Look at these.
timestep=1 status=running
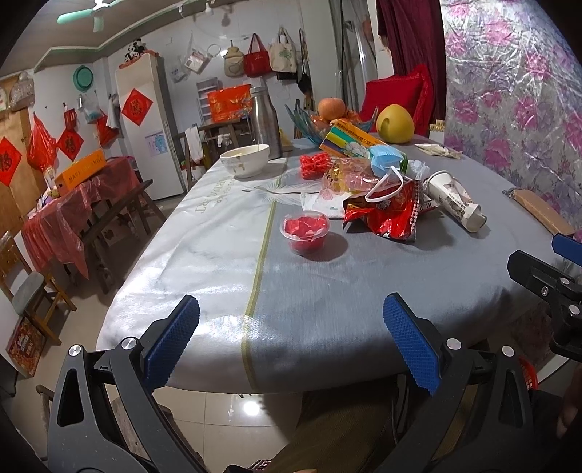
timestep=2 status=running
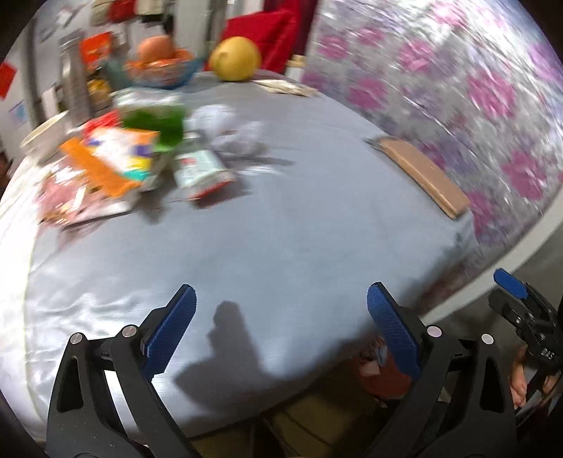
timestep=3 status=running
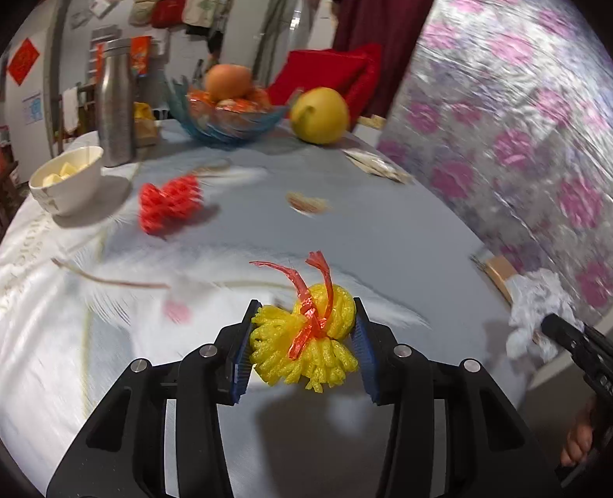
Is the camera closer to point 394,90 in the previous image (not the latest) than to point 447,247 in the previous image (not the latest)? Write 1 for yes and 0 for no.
0
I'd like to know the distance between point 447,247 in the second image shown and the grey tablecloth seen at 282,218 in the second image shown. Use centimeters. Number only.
20.0
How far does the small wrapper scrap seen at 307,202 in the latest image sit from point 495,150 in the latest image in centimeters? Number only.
48.8
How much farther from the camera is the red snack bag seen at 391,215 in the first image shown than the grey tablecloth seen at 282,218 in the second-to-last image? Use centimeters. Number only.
6.4
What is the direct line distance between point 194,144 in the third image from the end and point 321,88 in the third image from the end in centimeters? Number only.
145.5
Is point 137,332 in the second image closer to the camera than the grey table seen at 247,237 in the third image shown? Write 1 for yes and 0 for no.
1
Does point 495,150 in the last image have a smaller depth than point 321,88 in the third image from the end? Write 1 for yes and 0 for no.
1
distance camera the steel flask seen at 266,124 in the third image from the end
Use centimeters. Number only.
55.1
